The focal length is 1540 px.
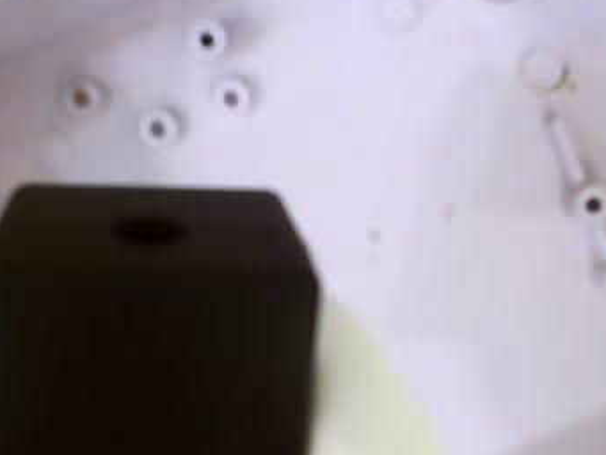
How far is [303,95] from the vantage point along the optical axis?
8.00 inches

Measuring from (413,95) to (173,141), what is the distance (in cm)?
3.2

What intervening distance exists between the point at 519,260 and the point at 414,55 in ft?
0.103

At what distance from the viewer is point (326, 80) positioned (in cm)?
20.3

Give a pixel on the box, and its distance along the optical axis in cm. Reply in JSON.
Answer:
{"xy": [402, 114], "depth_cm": 20.4}

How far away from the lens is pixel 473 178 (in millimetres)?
207

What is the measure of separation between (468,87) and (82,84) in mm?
51

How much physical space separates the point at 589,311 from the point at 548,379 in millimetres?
11

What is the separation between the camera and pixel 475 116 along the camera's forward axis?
0.205 m

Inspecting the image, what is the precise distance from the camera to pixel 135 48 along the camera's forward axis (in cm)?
20.0

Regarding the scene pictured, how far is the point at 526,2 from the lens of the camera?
202mm

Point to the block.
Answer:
[144, 393]

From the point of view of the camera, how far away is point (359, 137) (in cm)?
20.5

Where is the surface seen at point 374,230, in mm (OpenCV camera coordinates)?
(10, 0, 208)

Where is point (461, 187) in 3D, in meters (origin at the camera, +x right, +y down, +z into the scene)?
(0.021, -0.005, 0.207)

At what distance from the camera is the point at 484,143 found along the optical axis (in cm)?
20.6
